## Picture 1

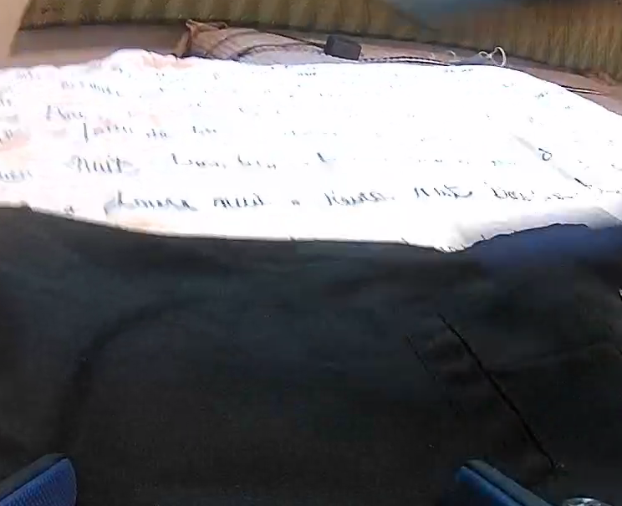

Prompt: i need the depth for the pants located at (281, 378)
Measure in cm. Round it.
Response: ~18 cm

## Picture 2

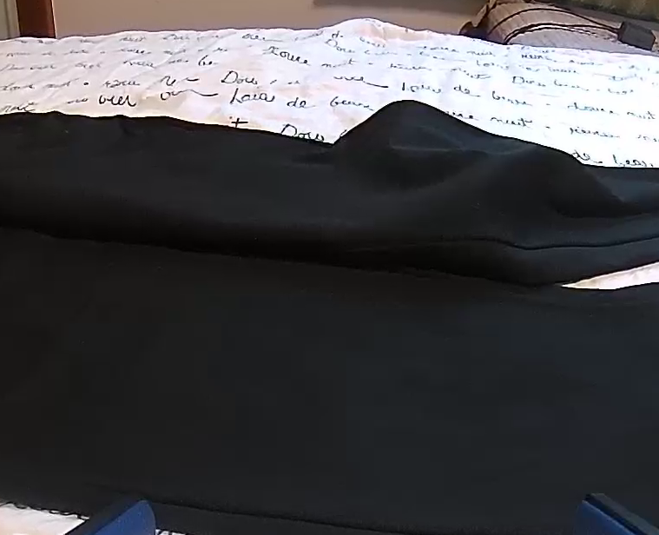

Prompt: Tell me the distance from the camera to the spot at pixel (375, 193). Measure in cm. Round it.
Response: ~36 cm

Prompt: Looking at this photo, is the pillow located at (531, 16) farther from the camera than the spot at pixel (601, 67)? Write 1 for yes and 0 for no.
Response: 1

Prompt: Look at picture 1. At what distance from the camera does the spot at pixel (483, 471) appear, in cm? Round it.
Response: ~13 cm

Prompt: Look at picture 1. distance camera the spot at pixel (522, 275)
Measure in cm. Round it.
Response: ~25 cm

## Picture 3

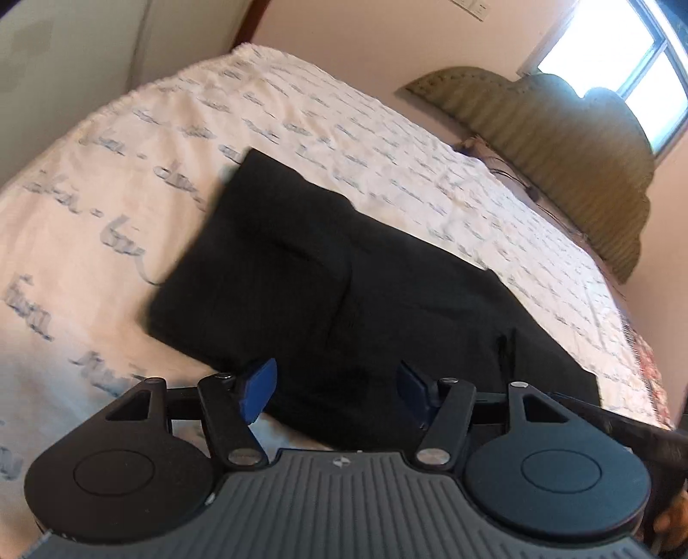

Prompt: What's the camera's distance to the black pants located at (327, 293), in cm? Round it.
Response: ~19 cm

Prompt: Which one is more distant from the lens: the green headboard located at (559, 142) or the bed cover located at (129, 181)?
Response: the green headboard

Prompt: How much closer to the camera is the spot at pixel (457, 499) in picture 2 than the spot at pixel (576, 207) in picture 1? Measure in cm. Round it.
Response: 22 cm

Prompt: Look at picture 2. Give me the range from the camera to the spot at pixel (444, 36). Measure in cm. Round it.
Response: ~78 cm

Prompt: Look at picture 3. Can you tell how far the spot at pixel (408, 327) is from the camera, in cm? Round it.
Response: ~22 cm

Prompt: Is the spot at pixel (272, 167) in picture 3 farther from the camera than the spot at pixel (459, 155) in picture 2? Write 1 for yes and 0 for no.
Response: 0

